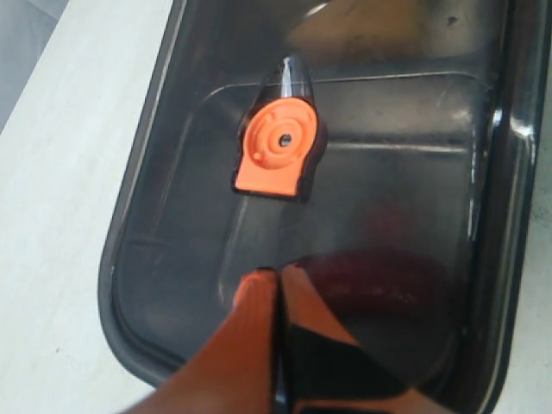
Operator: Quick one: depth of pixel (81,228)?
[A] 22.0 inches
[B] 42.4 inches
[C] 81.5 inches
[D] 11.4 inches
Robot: [D]
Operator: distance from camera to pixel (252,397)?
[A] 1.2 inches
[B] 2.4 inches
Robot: [B]
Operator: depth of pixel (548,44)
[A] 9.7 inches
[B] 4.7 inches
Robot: [B]
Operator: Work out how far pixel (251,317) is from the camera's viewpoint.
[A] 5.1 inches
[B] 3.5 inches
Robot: [B]
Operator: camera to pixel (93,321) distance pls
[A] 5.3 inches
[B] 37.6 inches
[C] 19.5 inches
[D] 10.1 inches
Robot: [D]
